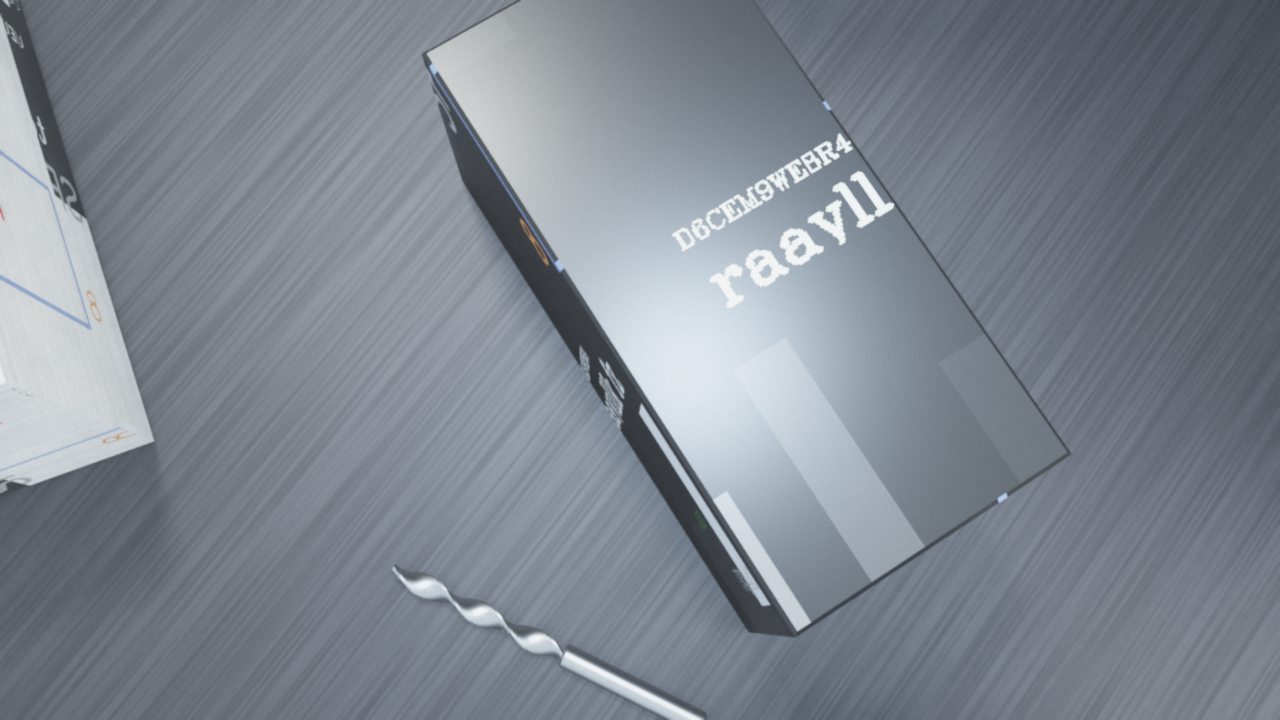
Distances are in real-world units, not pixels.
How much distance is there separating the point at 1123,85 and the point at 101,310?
0.832ft

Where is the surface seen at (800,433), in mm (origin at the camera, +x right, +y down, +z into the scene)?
(29, 13, 221)

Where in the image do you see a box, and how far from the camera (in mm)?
(737, 292), 226 mm

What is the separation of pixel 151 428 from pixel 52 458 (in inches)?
0.94

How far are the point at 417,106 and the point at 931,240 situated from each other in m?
0.131

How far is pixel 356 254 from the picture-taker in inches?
11.77

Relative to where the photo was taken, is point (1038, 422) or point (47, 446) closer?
point (1038, 422)

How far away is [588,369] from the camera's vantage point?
0.917ft

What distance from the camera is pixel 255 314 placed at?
295mm

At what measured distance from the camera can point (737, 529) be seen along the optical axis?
0.712ft

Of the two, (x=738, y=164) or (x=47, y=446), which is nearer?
(x=738, y=164)

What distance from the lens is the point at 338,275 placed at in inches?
11.72

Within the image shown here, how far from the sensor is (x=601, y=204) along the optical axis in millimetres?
228

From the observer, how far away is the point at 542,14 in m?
0.235

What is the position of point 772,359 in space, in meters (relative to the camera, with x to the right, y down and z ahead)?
(0.024, 0.000, 0.223)

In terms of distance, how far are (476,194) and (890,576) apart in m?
0.130

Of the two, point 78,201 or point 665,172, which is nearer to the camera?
point 665,172

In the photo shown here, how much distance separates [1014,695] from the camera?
28.3 cm
